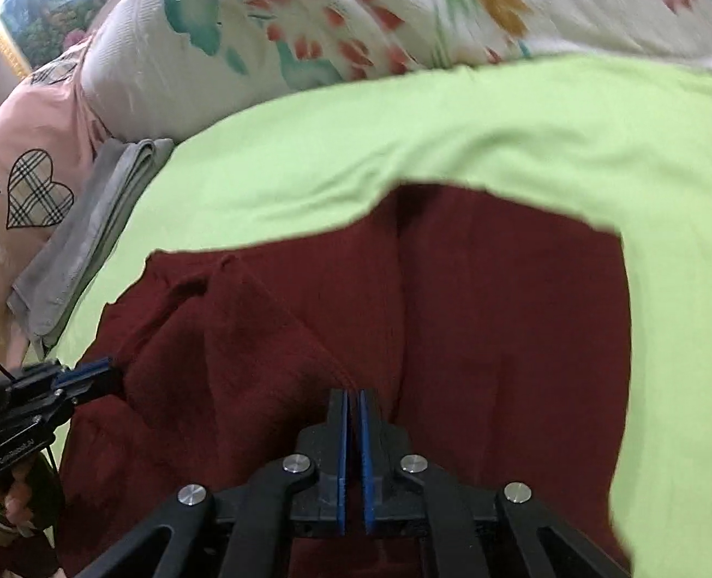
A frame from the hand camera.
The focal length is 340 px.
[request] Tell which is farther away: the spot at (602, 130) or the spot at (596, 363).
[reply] spot at (602, 130)
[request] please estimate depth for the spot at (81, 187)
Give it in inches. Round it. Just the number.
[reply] 23
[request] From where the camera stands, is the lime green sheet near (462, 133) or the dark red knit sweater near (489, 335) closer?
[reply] dark red knit sweater
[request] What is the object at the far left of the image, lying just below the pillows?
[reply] A folded grey cloth
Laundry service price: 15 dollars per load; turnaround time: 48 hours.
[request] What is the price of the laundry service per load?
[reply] The laundry service costs 15 dollars per load.
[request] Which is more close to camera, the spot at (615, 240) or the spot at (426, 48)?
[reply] spot at (615, 240)
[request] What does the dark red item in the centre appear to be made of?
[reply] Knitted or woven fabric
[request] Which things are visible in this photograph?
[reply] The photograph shows a dark red garment, a light green sheet, a folded grey cloth, pillows or cushions with patterned covers, and black gripper parts.
